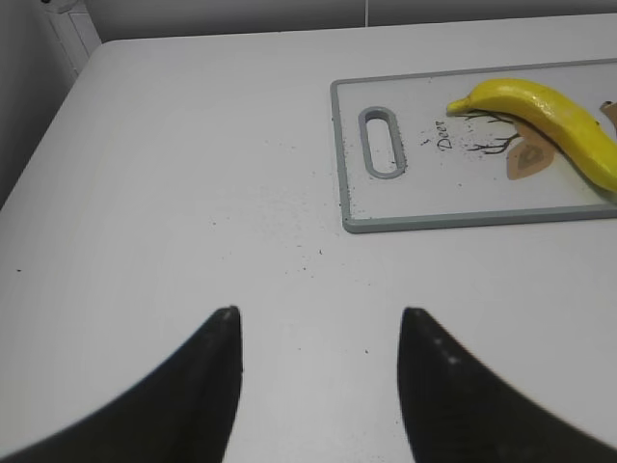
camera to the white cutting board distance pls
About 45.0 cm.
